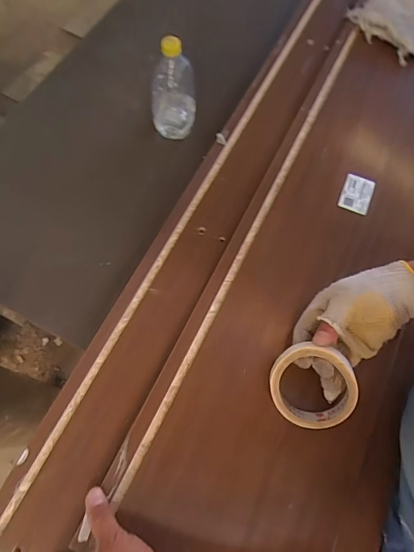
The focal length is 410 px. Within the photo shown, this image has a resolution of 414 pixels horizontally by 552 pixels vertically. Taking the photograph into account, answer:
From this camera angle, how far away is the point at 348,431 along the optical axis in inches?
19.20

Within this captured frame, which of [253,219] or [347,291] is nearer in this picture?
[347,291]

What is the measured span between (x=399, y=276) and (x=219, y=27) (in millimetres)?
807

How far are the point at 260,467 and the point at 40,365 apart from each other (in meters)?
1.008

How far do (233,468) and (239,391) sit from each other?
84 mm

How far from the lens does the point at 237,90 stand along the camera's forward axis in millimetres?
1199

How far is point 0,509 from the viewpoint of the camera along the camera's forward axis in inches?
17.57

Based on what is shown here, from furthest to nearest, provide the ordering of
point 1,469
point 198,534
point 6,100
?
point 6,100, point 1,469, point 198,534

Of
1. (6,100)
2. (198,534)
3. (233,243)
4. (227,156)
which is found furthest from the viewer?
(6,100)

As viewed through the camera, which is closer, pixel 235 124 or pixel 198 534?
pixel 198 534

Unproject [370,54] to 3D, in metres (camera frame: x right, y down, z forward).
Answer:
(0.273, -0.370, 0.684)

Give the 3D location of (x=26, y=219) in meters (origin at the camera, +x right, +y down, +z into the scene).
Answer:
(-0.347, -0.108, 0.788)

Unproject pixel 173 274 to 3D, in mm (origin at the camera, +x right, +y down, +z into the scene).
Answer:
(-46, -3, 559)

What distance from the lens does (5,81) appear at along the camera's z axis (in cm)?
153.3

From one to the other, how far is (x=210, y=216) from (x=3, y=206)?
43.2cm

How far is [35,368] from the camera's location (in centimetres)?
127.3

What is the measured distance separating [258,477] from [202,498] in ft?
0.215

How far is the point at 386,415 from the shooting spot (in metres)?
0.497

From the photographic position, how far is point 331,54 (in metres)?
0.696

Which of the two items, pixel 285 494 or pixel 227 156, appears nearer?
pixel 285 494

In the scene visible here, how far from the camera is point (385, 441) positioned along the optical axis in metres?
0.489

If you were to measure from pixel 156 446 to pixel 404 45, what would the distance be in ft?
2.392

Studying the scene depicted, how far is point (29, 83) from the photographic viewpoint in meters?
1.589
